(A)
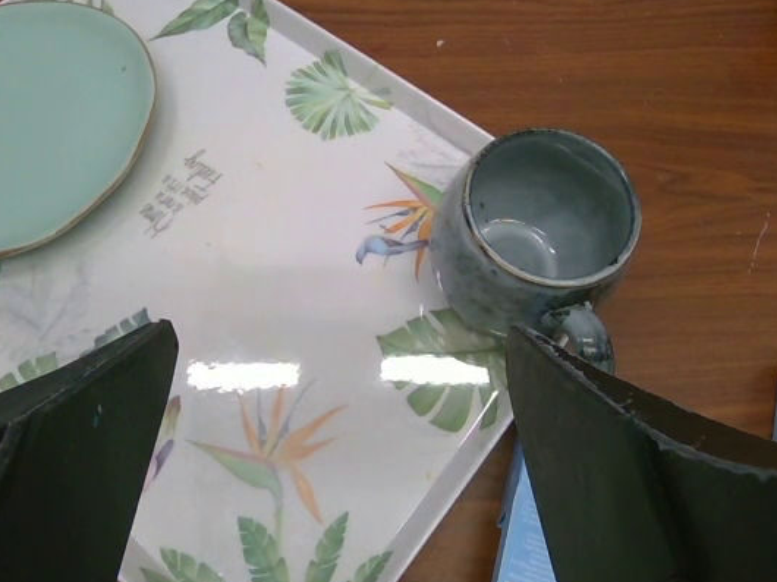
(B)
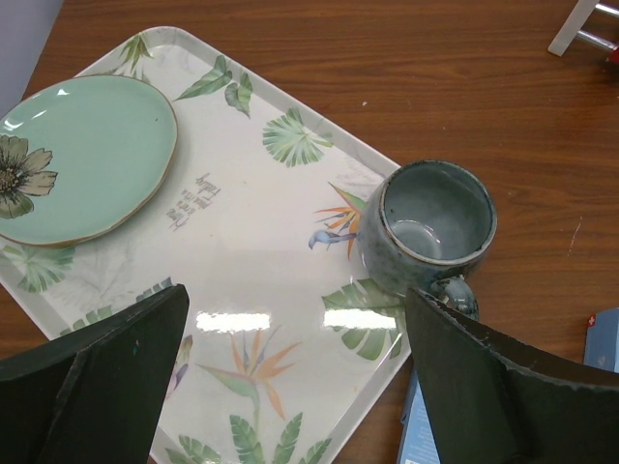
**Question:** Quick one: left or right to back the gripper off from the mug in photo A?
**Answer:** Left.

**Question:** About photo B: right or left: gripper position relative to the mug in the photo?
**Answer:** Left.

